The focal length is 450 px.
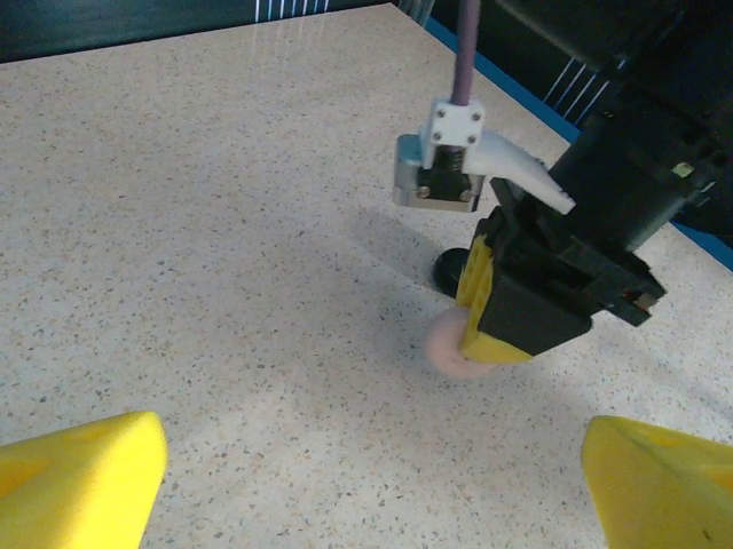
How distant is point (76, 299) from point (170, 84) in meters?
0.25

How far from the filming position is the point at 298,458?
0.27 metres

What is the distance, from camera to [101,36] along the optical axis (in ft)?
1.40

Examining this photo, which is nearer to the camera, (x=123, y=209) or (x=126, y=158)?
(x=123, y=209)

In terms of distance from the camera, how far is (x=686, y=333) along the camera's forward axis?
1.392 feet

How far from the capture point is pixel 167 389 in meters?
0.27

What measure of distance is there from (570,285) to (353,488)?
0.17 metres

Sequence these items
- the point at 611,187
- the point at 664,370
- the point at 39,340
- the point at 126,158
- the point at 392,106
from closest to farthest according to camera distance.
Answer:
the point at 611,187
the point at 39,340
the point at 126,158
the point at 664,370
the point at 392,106

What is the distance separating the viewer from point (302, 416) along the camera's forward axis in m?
0.28

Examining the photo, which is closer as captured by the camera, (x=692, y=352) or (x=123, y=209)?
(x=123, y=209)

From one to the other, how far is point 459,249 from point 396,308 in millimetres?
78

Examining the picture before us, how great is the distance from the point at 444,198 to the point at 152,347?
0.680 feet

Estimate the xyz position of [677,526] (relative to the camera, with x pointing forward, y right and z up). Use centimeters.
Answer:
(6.7, 4.7, -3.8)

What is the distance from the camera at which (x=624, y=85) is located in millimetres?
196

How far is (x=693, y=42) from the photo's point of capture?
0.17 m

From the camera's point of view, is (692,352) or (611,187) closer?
(611,187)

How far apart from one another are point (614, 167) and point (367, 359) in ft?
0.65

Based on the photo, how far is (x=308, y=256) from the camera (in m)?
0.36

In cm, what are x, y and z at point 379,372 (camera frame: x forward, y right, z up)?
(31.5, 0.9, -7.0)

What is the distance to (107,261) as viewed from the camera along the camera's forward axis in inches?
12.09

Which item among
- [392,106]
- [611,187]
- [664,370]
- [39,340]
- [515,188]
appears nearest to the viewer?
[611,187]

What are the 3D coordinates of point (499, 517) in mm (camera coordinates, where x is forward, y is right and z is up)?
(280, 85, -154)

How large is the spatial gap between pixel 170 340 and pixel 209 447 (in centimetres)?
7.4
